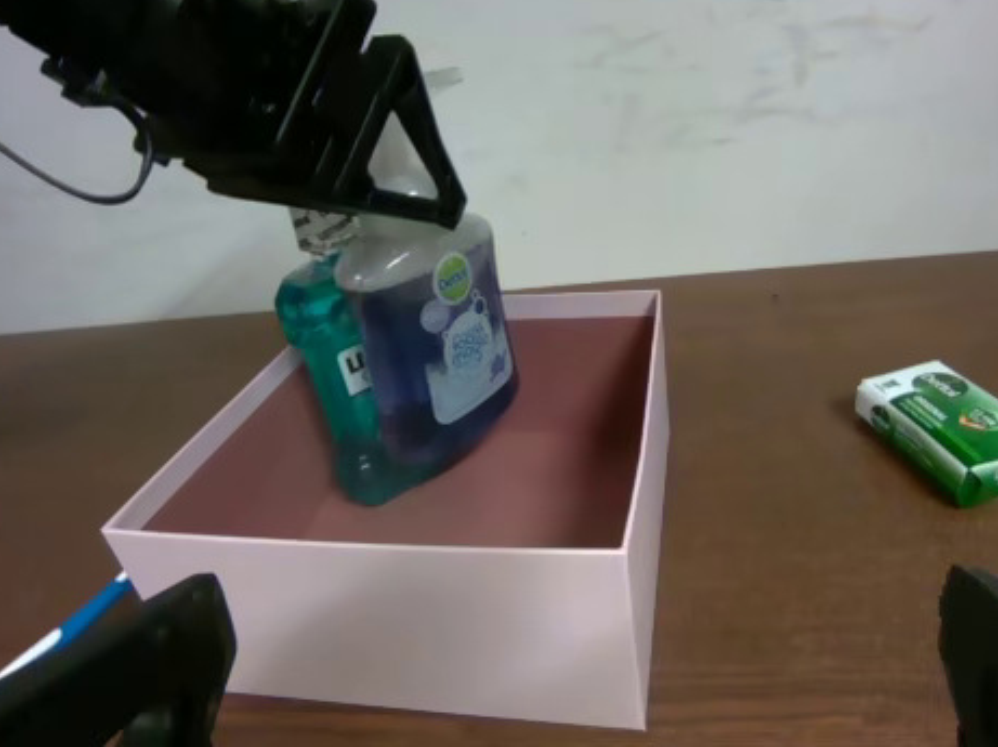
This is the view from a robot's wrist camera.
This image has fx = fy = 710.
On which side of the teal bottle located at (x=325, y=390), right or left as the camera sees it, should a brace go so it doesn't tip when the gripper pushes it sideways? Left.
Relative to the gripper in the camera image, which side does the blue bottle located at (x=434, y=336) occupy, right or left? Left.
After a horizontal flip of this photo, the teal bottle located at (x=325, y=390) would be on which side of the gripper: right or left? Right.
